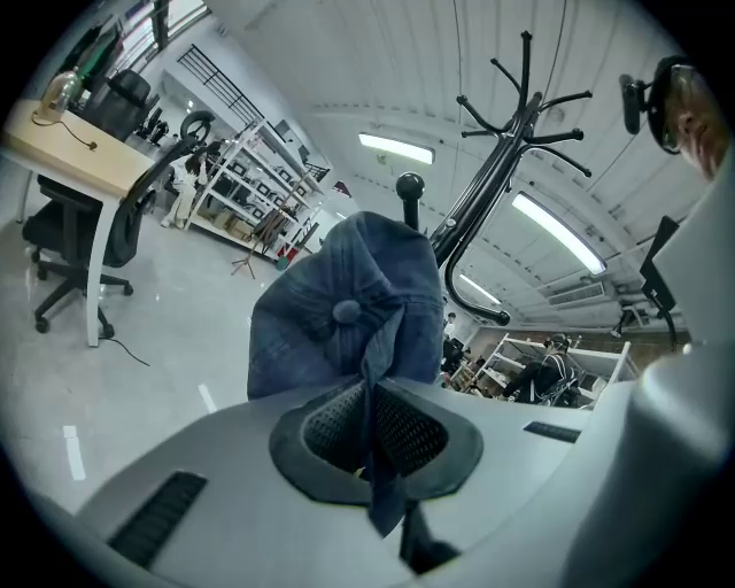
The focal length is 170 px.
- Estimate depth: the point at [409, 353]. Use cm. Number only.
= 11.6
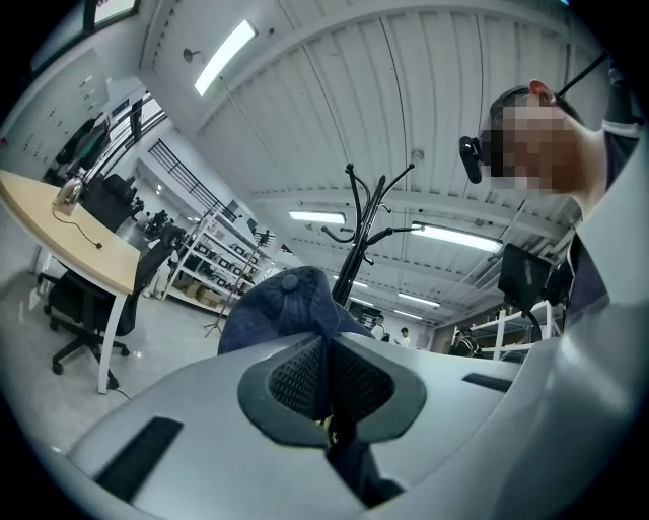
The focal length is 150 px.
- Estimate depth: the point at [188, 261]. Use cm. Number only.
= 221.9
